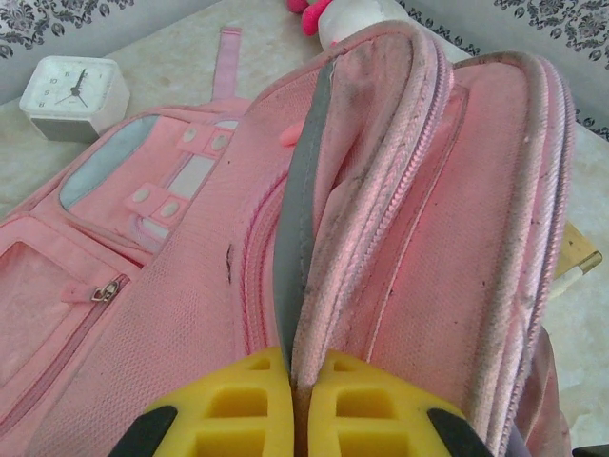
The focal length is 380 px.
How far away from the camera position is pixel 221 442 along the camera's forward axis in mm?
60

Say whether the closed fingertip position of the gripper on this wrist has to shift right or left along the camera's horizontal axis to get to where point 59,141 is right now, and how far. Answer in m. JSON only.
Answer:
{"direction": "left", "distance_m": 0.258}

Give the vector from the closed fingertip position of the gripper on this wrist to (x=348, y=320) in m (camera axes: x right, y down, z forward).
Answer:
(0.013, -0.010, 0.007)

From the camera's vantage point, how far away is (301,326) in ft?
0.260

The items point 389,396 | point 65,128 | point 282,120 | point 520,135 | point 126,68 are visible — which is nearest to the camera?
point 389,396

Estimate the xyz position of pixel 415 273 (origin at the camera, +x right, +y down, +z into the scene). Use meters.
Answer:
(0.032, 0.011, 0.101)

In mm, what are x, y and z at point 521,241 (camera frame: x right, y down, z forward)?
(52, 2, 86)

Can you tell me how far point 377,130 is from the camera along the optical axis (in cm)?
9.4

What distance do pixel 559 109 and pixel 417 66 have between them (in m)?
0.040

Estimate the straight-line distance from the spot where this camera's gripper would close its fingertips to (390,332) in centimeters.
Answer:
2.5

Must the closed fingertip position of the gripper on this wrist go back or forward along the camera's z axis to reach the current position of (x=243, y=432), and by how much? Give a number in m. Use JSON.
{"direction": "back", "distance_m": 0.035}

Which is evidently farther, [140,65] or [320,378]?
[140,65]

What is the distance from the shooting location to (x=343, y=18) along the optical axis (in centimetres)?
43.9

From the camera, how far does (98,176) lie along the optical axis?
0.328 meters

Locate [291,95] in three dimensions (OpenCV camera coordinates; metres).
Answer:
(-0.003, -0.070, 0.193)

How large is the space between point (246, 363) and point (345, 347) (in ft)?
0.098

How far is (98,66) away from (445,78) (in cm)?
42.2

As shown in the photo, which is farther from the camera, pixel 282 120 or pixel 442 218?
pixel 282 120

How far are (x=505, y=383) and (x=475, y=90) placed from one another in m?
0.090

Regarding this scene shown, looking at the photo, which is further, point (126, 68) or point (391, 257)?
point (126, 68)

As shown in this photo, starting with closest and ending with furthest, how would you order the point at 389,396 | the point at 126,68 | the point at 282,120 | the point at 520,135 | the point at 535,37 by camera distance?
the point at 389,396 < the point at 520,135 < the point at 282,120 < the point at 126,68 < the point at 535,37

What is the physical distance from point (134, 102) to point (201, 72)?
0.301 ft

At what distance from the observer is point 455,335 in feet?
0.284

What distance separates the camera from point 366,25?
0.435m

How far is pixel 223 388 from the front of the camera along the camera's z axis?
0.234ft

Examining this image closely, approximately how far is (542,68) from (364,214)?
0.074 metres

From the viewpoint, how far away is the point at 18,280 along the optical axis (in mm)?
284
